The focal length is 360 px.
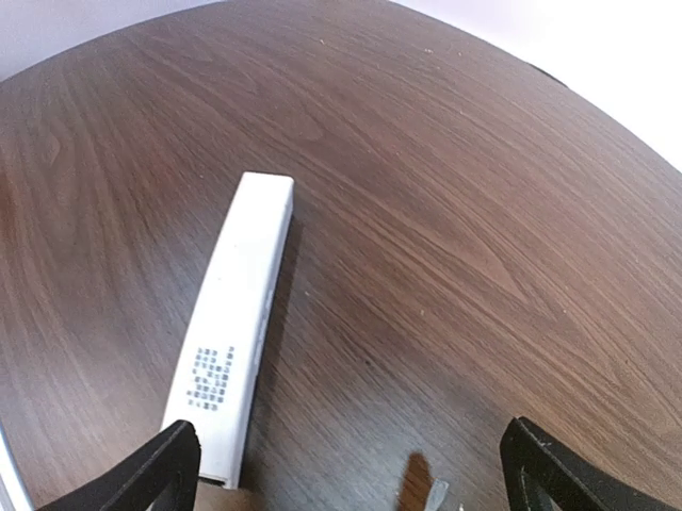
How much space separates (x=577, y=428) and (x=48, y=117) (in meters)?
0.482

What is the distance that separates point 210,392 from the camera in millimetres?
119

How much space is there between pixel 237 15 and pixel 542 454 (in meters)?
0.582

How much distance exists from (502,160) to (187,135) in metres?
0.253

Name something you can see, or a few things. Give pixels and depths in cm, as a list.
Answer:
- remote control (236,352): 13.0 cm

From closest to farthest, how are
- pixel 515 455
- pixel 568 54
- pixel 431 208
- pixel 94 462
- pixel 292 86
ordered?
pixel 515 455 → pixel 94 462 → pixel 431 208 → pixel 292 86 → pixel 568 54

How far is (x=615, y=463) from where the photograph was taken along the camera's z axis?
0.134m

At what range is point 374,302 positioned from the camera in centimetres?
18.1

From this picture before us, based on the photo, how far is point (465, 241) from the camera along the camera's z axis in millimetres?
214

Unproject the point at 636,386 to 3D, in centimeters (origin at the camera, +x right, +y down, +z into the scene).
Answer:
(18.0, 8.3, 16.2)

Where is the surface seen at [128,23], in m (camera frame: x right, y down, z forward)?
(-0.344, -0.362, 0.418)

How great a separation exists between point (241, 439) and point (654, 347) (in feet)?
0.854

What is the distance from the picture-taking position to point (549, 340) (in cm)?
17.8

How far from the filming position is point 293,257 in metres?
0.192

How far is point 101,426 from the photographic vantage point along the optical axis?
0.403 ft

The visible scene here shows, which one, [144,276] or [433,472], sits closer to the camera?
[433,472]

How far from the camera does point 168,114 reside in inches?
10.36

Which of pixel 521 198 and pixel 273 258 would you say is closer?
pixel 273 258
